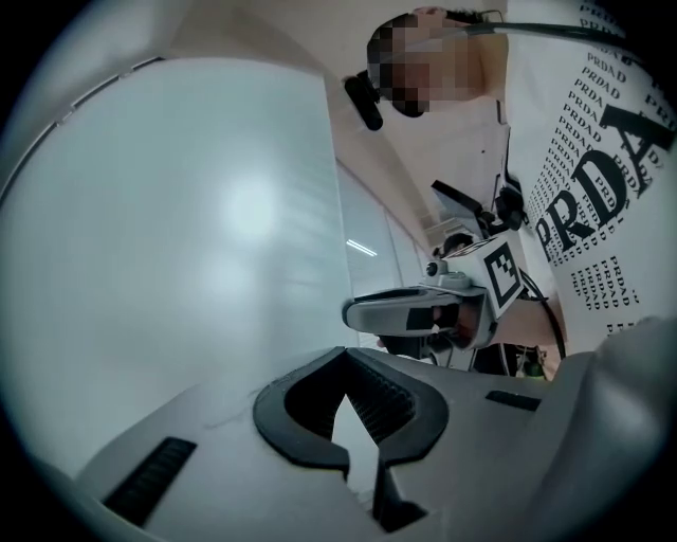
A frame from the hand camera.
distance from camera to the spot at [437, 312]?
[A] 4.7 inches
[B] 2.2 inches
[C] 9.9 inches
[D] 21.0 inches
A
